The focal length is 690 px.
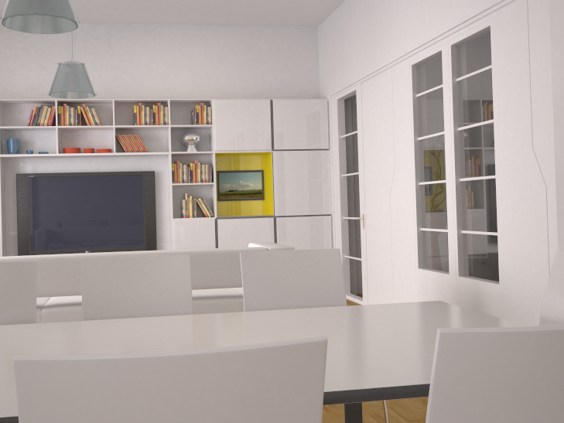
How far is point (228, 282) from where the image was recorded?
4609 mm

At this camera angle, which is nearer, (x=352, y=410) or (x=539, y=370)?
(x=539, y=370)

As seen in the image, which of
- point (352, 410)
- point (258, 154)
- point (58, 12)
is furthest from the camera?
point (258, 154)

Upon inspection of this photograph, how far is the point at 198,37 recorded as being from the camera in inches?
345

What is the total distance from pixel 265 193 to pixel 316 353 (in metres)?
7.80

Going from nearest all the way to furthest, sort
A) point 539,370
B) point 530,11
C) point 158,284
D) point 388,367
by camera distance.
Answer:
point 539,370 → point 388,367 → point 158,284 → point 530,11

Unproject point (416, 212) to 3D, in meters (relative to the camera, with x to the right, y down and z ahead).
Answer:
(1.21, 0.01, 6.27)

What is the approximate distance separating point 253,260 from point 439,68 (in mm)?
3376

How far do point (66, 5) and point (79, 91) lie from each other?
2.46 meters

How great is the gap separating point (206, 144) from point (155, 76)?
3.57 ft

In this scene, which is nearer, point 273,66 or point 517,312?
point 517,312

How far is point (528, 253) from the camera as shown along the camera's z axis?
4.58 metres

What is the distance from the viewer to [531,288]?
4.57m

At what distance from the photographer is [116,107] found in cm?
844

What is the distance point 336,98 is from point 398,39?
6.44ft

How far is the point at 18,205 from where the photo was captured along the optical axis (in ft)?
26.6

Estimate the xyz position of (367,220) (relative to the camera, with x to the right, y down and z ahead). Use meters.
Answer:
(0.92, 0.10, 7.52)

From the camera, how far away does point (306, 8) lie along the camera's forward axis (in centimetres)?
822

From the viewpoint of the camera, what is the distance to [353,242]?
859 centimetres

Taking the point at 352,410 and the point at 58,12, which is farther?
the point at 58,12

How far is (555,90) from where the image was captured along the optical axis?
3.97 metres

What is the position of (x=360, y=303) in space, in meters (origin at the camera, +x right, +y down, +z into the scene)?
(0.88, 1.04, 7.81)

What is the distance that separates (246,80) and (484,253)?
15.2ft
